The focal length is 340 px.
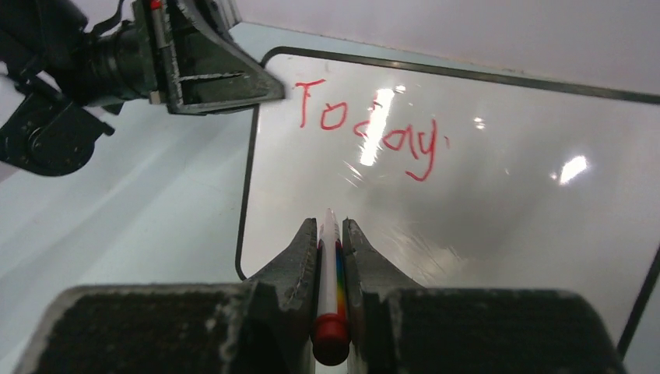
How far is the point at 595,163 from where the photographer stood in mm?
204

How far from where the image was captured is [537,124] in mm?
212

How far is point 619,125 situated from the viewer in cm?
19.7

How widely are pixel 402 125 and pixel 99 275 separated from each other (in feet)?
1.17

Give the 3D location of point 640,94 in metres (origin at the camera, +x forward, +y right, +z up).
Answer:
(0.193, 0.179, 0.054)

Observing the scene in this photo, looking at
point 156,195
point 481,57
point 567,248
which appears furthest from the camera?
point 481,57

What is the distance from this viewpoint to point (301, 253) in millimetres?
102

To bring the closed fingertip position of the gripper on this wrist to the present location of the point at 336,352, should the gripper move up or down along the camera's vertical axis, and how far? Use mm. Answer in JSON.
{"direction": "down", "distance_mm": 19}

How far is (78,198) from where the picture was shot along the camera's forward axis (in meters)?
0.44

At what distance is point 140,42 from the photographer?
24.3 centimetres

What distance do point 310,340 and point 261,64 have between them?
0.25 m

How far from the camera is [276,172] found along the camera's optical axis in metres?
0.29

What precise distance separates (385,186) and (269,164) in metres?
0.10

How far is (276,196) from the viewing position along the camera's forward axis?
0.948 feet

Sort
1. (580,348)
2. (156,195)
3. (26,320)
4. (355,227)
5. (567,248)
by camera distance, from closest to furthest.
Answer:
(580,348) < (355,227) < (567,248) < (26,320) < (156,195)

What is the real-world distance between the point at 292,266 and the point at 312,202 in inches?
7.33

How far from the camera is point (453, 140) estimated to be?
0.23m

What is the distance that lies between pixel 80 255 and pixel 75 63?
0.752 feet

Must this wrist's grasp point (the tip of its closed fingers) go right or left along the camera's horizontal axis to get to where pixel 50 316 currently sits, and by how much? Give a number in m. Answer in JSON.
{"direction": "left", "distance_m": 0.028}

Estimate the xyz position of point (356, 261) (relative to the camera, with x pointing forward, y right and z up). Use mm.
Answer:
(95, 7, -21)

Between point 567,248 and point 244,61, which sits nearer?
point 567,248

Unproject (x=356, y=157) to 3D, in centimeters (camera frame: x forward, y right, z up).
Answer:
(25.9, 1.8, 2.4)

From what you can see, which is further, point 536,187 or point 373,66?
point 373,66

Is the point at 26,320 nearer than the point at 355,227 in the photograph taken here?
No

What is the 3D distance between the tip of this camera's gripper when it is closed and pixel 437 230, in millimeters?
122

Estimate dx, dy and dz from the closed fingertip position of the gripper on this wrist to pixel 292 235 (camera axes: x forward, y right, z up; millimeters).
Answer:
(139, -34, -24)

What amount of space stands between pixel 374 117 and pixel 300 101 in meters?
0.06
